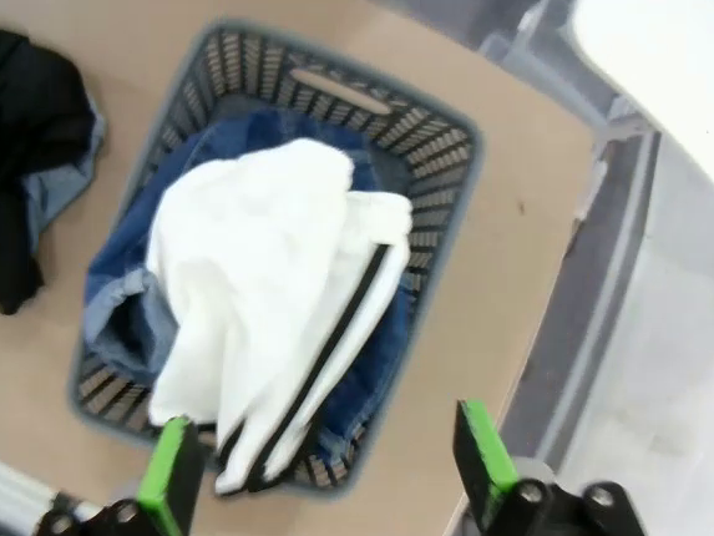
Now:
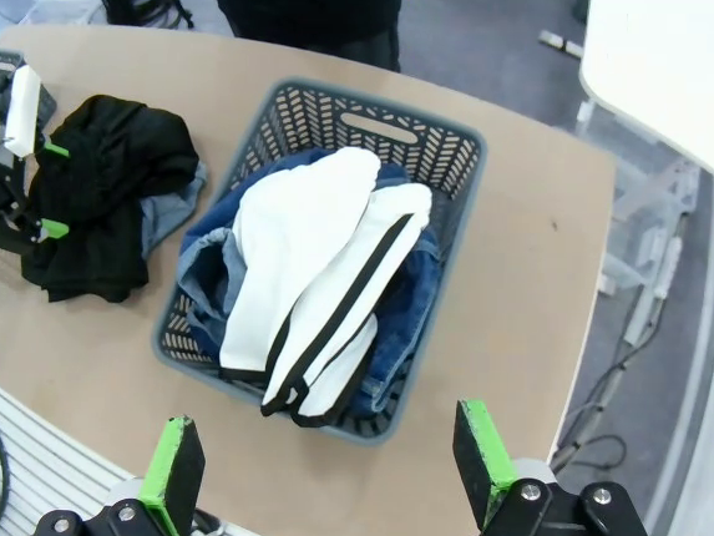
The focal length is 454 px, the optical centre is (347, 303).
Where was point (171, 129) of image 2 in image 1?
[55, 84]
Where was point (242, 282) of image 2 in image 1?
[173, 343]
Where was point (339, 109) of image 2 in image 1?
[291, 63]
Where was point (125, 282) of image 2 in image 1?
[14, 296]
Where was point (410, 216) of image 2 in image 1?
[387, 248]
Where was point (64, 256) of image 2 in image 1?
out of view
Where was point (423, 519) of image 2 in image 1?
[365, 513]
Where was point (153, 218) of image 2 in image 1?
[41, 197]
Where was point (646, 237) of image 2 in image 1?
hidden
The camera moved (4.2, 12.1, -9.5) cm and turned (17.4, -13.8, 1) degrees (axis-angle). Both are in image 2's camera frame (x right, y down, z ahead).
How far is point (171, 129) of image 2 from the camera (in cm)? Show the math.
Same point in image 1: (55, 84)
Lens distortion: too large to triangulate
Depth by eye ≈ 46.0 cm
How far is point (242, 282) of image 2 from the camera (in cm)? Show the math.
Same point in image 1: (173, 343)
Lens distortion: too large to triangulate
Depth by eye ≈ 35.3 cm
